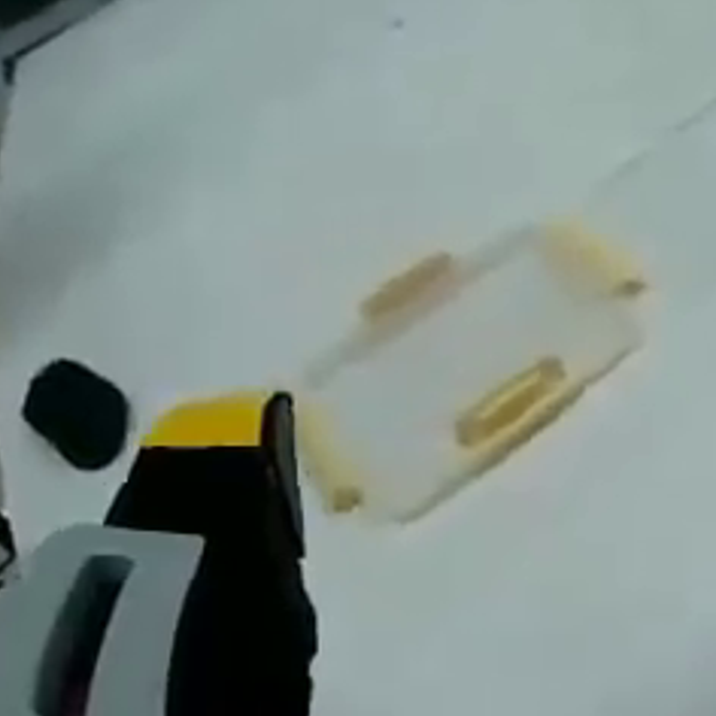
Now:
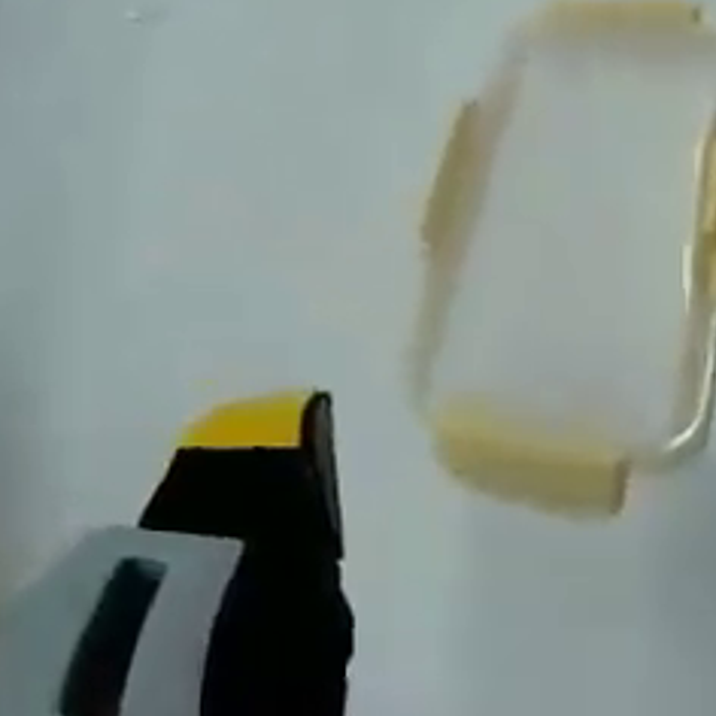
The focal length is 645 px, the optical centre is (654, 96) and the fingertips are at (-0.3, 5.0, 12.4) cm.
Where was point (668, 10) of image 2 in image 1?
[614, 276]
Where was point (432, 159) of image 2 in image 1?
[404, 266]
